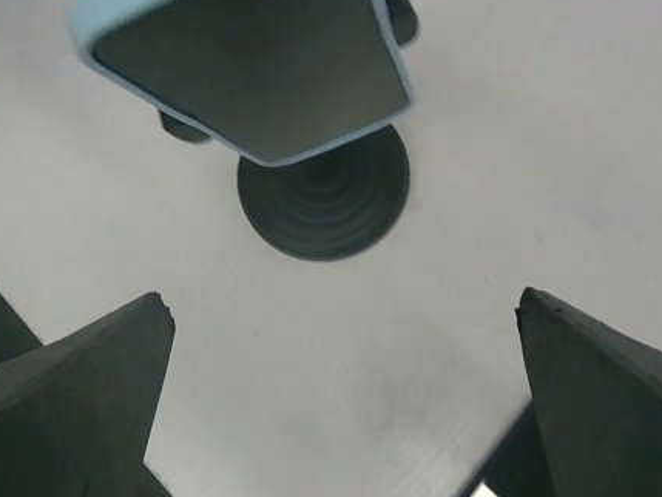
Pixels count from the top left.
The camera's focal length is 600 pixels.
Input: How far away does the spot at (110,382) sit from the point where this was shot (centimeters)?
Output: 11.3 cm.
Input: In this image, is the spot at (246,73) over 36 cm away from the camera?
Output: No.
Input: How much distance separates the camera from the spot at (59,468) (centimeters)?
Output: 9.5 cm.
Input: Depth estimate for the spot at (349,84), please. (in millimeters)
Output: 211 mm.
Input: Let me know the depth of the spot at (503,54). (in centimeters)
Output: 41.2 cm.
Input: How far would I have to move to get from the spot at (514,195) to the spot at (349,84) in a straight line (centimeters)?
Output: 21.2 cm.
